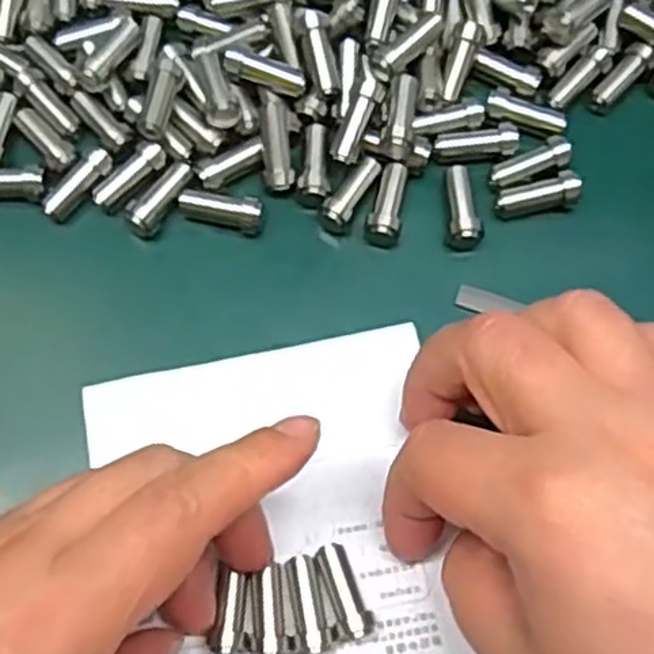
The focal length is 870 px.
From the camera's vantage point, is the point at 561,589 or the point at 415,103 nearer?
the point at 561,589

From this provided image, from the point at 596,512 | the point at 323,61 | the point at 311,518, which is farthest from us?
the point at 323,61

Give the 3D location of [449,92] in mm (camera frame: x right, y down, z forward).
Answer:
(40, -77, 290)

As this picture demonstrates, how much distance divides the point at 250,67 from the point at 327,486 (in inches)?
5.39

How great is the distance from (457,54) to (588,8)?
47 mm

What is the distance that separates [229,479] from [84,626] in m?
0.043

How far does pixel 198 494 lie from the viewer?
18.9cm

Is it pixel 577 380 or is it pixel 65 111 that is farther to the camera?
pixel 65 111

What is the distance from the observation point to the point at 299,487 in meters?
0.256

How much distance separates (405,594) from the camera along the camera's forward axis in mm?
247

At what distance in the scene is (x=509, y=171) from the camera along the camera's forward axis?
0.281 metres

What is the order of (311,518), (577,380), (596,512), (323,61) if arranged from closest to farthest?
(596,512), (577,380), (311,518), (323,61)

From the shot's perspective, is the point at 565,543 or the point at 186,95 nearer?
the point at 565,543

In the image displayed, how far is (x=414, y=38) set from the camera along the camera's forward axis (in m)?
0.285

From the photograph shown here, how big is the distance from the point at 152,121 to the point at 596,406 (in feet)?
0.541

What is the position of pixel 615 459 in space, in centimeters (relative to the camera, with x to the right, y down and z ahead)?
(6.1, 2.8, 18.3)

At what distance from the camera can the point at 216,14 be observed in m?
0.296

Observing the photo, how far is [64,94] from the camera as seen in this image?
0.289m

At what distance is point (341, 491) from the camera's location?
0.843 ft

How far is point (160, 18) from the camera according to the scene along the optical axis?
0.983 ft

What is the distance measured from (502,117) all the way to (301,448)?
0.139 metres

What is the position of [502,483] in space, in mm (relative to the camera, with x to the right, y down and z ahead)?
(38, 34, 189)

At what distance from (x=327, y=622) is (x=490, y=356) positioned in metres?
0.090
